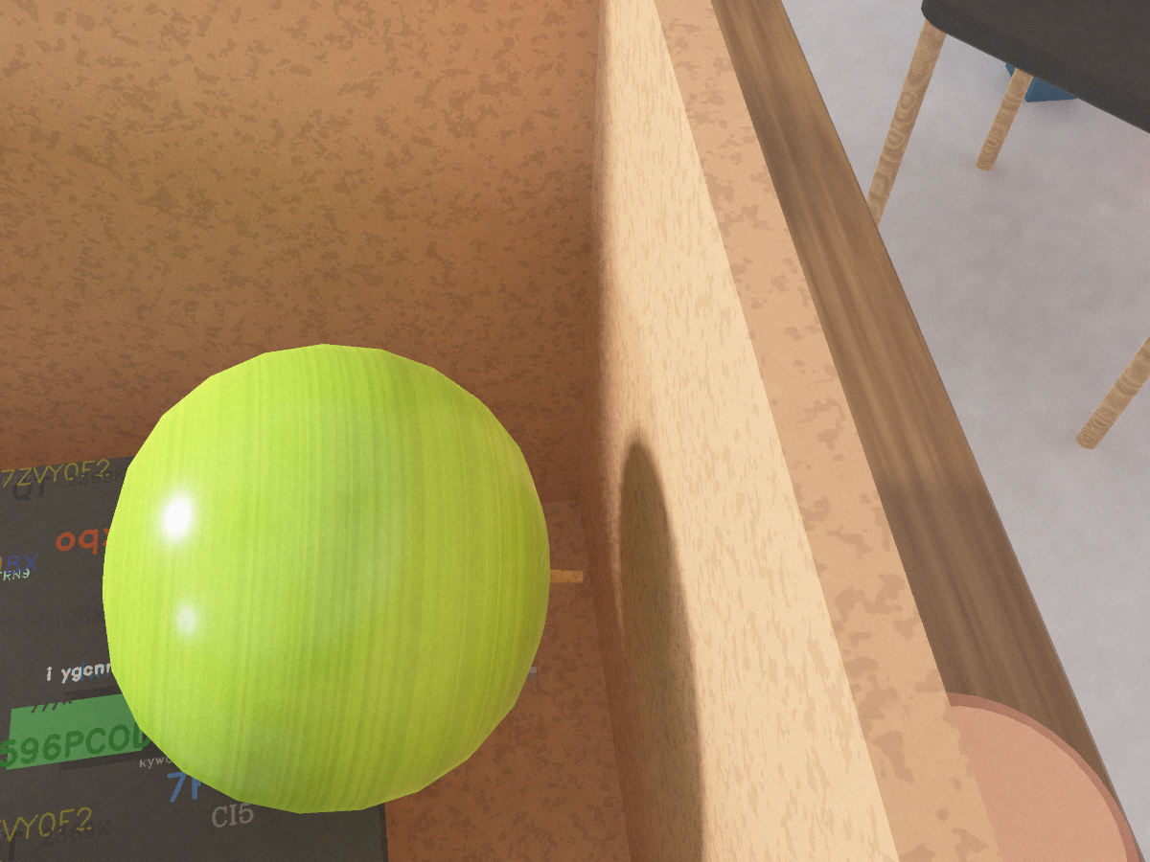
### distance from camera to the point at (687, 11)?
5.8 in from the camera.

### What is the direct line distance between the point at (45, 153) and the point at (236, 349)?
That's roughly 2.8 in.

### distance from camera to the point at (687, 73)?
It's about 5.5 in away.

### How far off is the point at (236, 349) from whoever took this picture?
Its depth is about 10.7 in.

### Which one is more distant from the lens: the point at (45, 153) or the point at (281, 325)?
The point at (281, 325) is farther.

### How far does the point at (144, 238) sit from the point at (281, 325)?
Just about 1.6 in.

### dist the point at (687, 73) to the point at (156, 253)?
About 6.0 in, straight-line.

